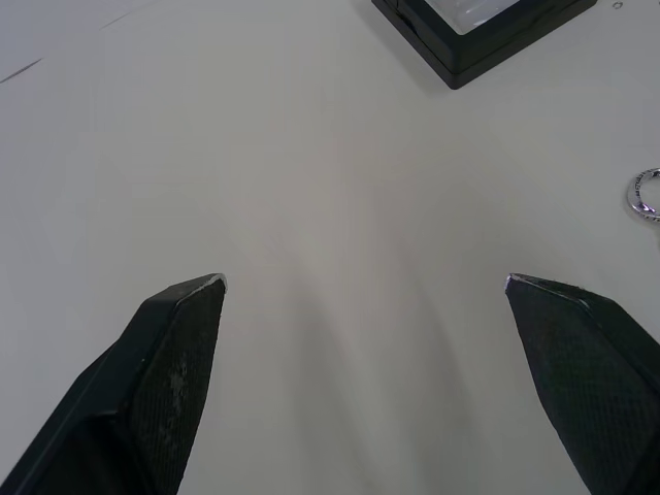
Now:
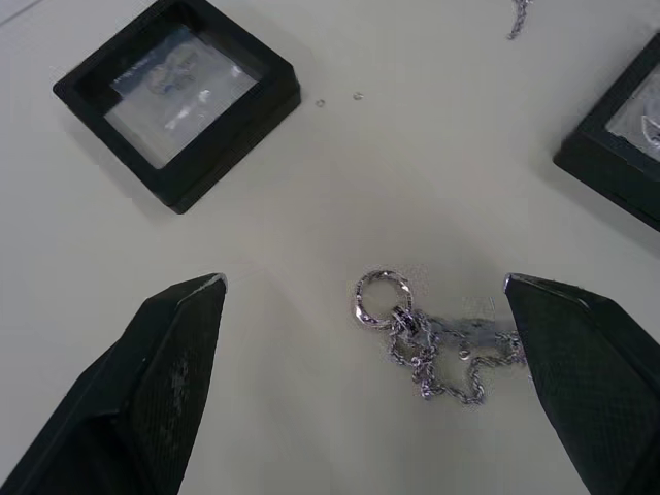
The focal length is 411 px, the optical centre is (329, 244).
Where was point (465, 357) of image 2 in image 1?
out of view
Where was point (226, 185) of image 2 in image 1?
[504, 70]
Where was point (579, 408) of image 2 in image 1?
on the gripper
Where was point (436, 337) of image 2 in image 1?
out of view
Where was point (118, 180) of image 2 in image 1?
[396, 52]
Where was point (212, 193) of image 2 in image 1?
[489, 75]
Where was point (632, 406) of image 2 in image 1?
on the gripper
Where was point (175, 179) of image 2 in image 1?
[470, 49]
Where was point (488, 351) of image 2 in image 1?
out of view
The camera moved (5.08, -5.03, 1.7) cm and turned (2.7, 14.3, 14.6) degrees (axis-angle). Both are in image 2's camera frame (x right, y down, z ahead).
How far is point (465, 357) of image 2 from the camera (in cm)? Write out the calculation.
In image 1: out of view, so can't triangulate
Depth by eye ≈ 13.1 cm
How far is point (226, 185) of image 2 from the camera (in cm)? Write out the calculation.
In image 1: (504, 70)
Lens distortion: small
With the camera's turn undone = (504, 70) rotated by (-2.7, -14.3, -14.6) degrees = (349, 78)
Shift in x = 349 - 226 = 123 px
Pixels from centre = 349 - 329 = 20 px
Depth = (focal length * move right - pixels from centre * move ahead) / shift = (411 * 5.08 - 20 * 1.7) / 123 = (2087.88 - 34) / 123 = 2053.88 / 123 = 16.7 cm
